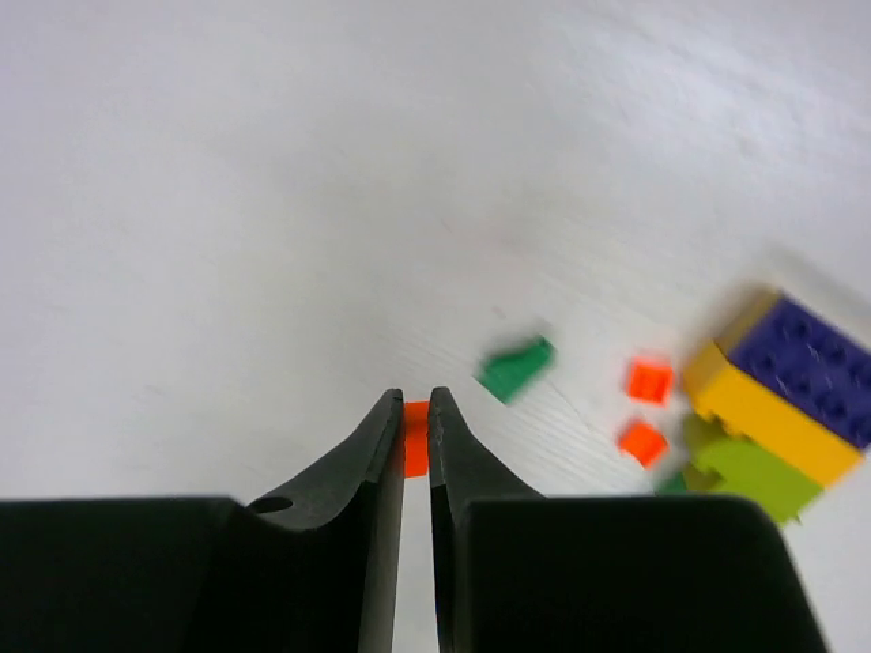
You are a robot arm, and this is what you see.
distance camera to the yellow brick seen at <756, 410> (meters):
0.204
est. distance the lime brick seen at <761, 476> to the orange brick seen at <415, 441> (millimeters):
153
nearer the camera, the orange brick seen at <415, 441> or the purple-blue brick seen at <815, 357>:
orange brick
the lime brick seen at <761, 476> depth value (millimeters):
212
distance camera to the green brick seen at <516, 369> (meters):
0.237
